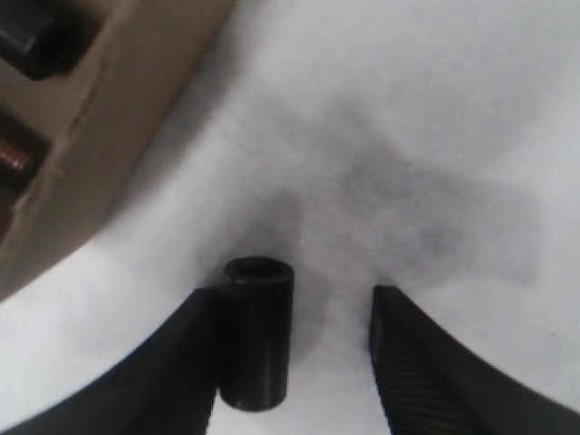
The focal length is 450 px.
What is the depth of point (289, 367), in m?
0.136
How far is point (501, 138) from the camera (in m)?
0.122
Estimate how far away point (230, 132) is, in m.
0.123
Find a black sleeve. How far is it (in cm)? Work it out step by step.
Position in the image: (256, 336)
Opposite edges: (247, 410), (257, 258)
Size in the image = √((257 − 247)² + (410 − 258)²) = 152 px
Physical size ≈ 3.9 cm
Distance from the camera = focal length × physical size / size in the image = 450 × 3.9 / 152 = 11.5 cm
